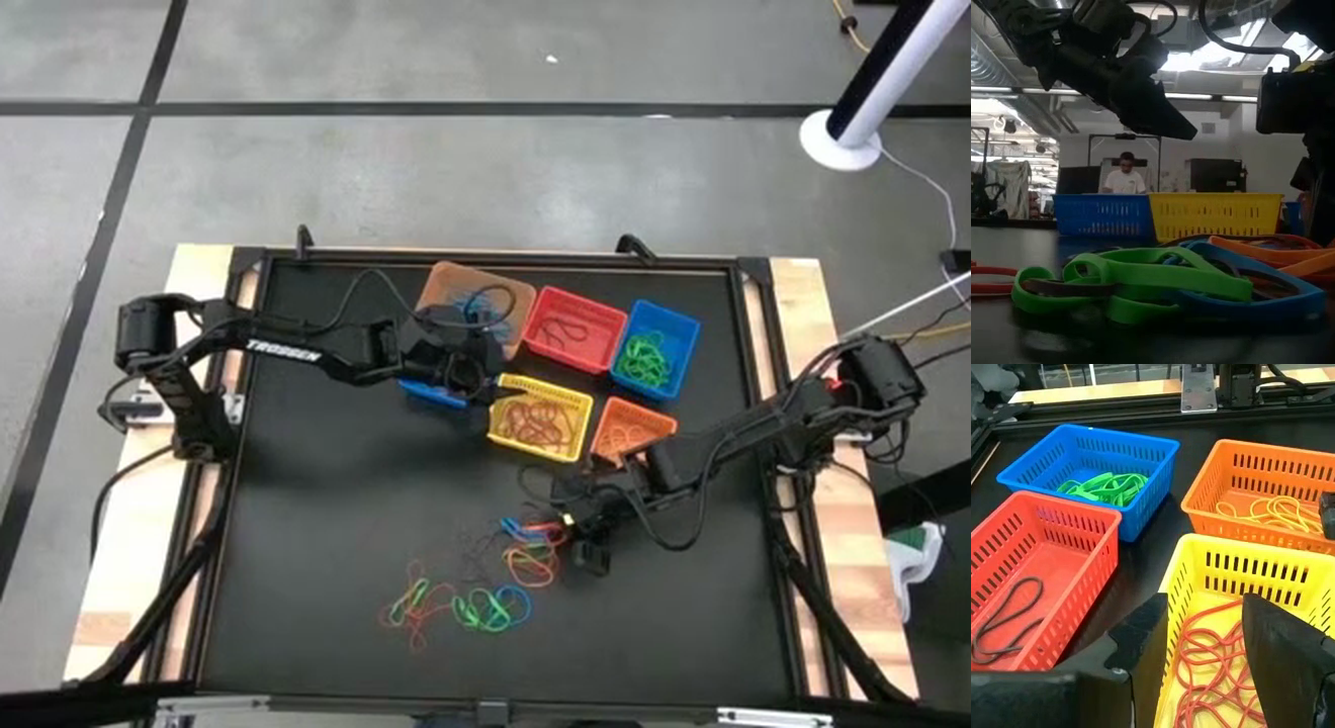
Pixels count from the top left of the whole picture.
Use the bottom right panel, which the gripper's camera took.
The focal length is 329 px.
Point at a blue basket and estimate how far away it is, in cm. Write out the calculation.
Location: (1094, 470)
Opposite edges: (1039, 440), (1164, 498)
Apparent size = √((1164 − 1039)² + (498 − 440)²) = 138 px
Real size ≈ 15.3 cm
Depth = focal length × real size / apparent size = 329 × 15.3 / 138 = 36.5 cm
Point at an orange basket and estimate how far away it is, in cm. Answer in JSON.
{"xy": [1286, 491], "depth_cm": 33.0}
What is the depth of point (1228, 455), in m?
0.329
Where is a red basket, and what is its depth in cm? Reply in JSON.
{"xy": [993, 587], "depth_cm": 28.7}
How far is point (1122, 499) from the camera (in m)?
0.341
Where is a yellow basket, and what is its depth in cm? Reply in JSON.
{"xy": [1276, 573], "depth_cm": 23.9}
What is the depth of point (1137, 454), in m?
0.361
